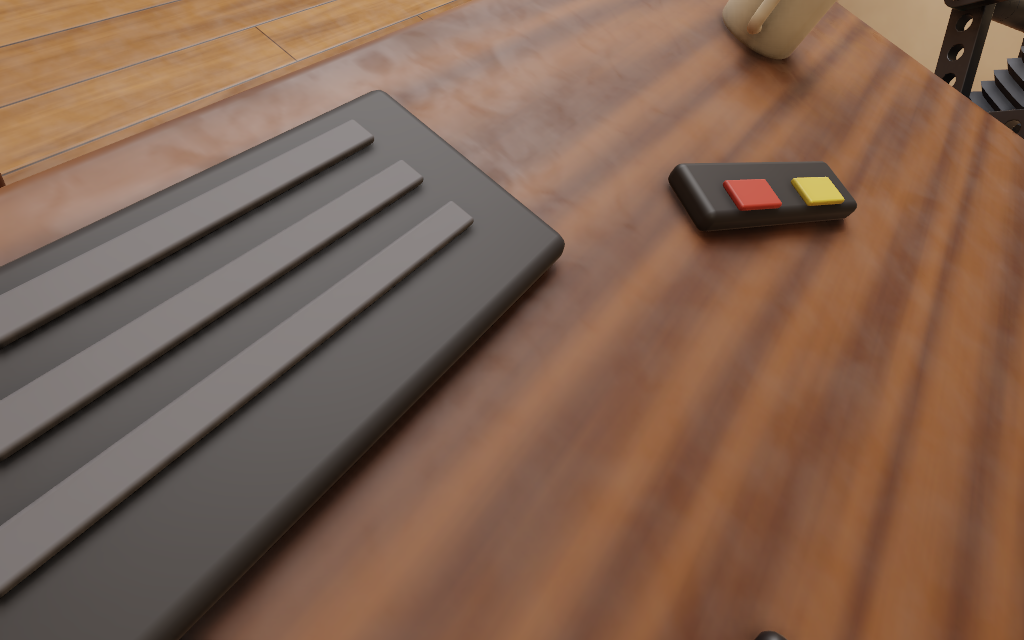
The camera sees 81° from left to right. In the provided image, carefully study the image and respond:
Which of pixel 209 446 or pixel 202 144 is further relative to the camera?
pixel 202 144

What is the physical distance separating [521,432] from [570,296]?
3.44 inches

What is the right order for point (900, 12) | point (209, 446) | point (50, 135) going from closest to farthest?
point (209, 446) → point (50, 135) → point (900, 12)

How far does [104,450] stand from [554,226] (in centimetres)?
24.0

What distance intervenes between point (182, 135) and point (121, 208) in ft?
0.172

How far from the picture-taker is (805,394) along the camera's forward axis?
0.349 m

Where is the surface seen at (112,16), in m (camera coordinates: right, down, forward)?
(-0.863, -0.656, 1.308)

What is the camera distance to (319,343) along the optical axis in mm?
235

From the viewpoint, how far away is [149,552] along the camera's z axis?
18.2 cm

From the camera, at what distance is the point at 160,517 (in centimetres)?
18.8

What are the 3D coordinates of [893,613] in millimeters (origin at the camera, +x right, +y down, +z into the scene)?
(182, 140, 290)

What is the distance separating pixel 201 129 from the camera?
0.297 metres

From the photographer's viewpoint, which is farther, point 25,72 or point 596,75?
point 25,72

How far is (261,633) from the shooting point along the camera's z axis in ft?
0.646

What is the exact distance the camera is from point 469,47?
0.415 meters

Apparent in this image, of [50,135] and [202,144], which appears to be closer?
[202,144]

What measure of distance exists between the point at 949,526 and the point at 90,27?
5.364 feet

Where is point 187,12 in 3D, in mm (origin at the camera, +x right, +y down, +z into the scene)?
(-748, -709, 1396)

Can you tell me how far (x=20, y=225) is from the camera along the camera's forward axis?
240 millimetres

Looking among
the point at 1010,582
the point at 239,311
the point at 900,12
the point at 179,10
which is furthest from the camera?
the point at 900,12

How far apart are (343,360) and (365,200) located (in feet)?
0.269

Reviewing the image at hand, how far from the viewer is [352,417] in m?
0.227

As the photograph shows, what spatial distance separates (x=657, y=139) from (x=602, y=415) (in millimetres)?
237
